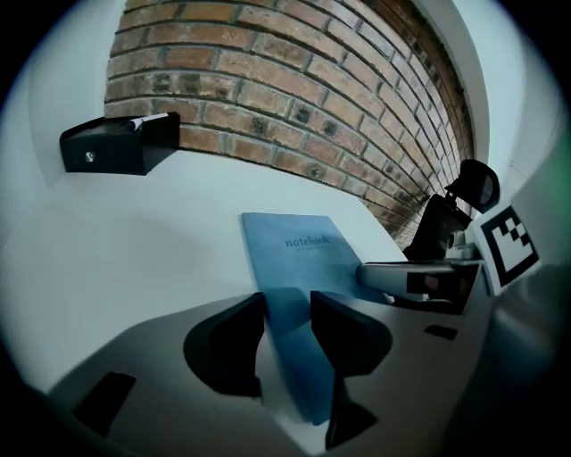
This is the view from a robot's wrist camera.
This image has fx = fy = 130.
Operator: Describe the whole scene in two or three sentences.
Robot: A blue notebook lies on a white surface in front of a curved-looking brick wall, with the dark fingers of a gripper in the foreground. A black box with a light-coloured, pen-like item on top sits at the left. On the right are some dark equipment and a black-and-white square marker.
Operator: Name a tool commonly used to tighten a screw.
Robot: A screwdriver
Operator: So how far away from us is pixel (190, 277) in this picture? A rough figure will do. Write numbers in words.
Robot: Ninety-five millimetres.
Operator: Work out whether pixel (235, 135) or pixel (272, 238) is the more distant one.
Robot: Pixel (235, 135).
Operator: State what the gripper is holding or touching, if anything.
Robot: It appears to be at the blue notebook, but a firm grip isn't clear
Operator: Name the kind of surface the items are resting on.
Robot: A smooth white surface
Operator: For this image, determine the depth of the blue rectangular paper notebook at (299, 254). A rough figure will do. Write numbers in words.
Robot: One hundred thirty-eight millimetres.
